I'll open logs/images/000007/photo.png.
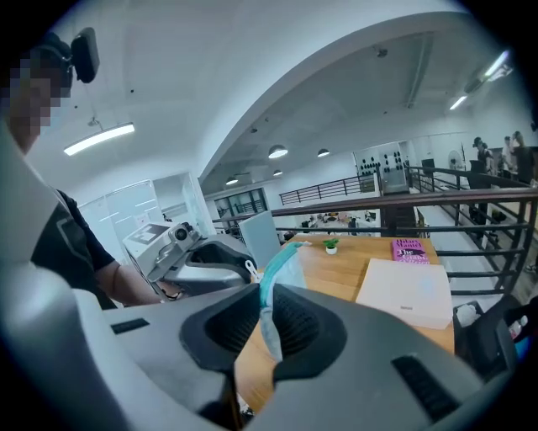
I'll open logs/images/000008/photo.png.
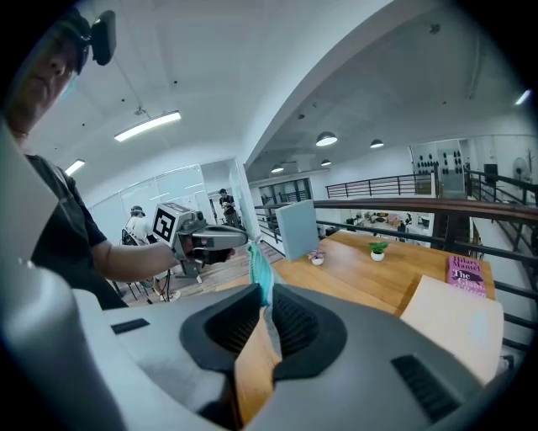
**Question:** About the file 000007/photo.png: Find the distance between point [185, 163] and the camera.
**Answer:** 2.6m

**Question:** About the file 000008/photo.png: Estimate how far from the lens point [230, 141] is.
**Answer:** 2.9m

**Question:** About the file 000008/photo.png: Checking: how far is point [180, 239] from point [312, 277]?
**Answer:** 0.6m

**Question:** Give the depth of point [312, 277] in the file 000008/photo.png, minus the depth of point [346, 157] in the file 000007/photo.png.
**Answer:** -4.8m

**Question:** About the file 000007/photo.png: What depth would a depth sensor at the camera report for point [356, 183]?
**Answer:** 5.6m

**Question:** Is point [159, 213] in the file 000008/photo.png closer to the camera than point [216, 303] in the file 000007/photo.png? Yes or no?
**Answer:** no

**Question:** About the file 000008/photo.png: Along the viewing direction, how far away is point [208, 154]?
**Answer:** 2.7m

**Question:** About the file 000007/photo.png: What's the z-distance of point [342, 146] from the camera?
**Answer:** 4.9m

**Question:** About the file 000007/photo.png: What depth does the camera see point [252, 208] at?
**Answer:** 7.2m

